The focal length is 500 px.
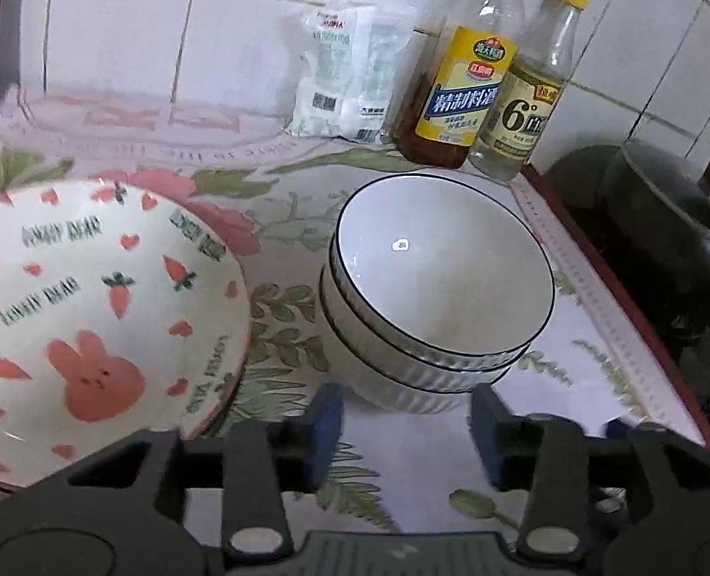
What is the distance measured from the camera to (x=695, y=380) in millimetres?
512

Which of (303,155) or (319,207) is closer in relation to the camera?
(319,207)

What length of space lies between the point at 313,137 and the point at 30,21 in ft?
1.12

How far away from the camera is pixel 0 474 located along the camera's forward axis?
15.7cm

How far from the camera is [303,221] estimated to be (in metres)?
0.41

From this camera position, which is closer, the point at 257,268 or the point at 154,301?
the point at 154,301

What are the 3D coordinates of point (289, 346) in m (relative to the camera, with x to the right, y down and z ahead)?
(-0.041, 0.036, 0.311)

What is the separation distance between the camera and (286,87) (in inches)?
20.15

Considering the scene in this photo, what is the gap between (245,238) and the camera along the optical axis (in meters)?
0.37

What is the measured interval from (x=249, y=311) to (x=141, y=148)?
0.25 metres

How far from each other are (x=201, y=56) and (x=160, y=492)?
0.49 metres

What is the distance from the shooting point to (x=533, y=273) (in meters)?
0.27

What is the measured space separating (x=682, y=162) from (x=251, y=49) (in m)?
0.56

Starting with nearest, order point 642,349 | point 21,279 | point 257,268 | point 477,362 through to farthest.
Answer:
point 477,362 < point 21,279 < point 257,268 < point 642,349

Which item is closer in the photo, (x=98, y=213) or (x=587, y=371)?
(x=98, y=213)

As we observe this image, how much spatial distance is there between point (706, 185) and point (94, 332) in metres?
0.63

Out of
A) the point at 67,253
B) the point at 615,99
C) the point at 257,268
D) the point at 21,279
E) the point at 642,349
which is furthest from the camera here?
the point at 615,99

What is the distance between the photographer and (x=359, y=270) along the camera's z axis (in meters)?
0.25

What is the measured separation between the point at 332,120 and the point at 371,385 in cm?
32.5

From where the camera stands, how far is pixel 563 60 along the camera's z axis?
485mm

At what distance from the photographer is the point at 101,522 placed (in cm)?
6.1

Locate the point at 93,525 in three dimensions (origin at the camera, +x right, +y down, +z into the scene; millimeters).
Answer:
(-38, 34, 60)

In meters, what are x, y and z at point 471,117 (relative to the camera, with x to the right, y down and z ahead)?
(0.123, -0.183, 0.510)
